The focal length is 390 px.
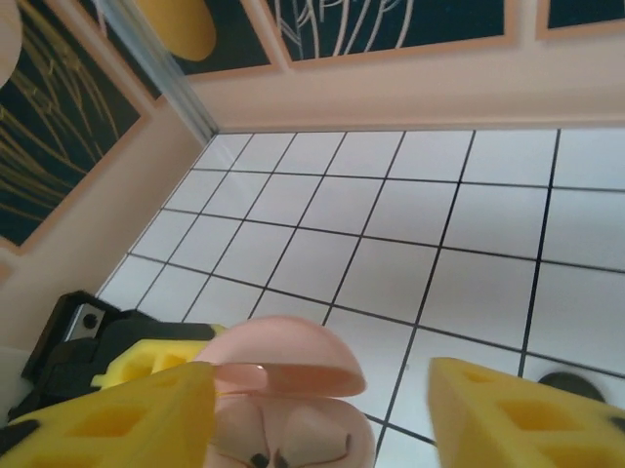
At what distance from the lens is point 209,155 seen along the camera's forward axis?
75.4cm

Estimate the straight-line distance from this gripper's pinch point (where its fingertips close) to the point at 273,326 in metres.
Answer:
0.018

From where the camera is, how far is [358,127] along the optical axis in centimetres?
63.1

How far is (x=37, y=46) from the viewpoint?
57.2 centimetres

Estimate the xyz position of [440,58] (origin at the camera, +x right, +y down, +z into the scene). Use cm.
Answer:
(16.9, -23.7, 50.3)

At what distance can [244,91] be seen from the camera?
0.714 m

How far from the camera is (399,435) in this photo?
0.342 metres

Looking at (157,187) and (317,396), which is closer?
(317,396)

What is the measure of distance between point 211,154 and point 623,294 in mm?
665

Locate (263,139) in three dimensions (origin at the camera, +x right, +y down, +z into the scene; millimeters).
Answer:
(-91, -182, 716)

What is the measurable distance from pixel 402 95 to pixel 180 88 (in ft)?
1.463

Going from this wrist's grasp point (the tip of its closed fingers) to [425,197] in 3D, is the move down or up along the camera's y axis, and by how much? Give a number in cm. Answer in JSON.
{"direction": "up", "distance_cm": 8.6}

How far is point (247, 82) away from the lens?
2.268ft

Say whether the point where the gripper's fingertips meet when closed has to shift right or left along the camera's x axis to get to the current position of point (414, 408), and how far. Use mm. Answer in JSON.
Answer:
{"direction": "right", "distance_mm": 92}

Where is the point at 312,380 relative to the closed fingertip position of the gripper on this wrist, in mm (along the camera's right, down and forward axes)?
(-2, 2, 6)

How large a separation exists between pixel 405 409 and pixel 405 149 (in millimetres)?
355

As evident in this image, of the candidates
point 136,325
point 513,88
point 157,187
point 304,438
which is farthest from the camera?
point 157,187

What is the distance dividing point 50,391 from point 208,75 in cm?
70.3

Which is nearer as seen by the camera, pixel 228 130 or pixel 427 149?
pixel 427 149

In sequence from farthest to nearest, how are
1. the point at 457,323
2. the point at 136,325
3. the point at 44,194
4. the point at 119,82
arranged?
the point at 119,82 → the point at 44,194 → the point at 457,323 → the point at 136,325

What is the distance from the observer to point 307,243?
52.2 cm

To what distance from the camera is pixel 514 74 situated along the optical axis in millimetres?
480

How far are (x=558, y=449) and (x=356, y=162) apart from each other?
0.547 metres

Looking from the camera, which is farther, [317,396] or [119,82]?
[119,82]

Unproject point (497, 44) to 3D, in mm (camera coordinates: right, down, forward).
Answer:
(223, -234, 460)

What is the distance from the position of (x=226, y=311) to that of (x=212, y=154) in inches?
14.54

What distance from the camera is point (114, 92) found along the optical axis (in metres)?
0.676
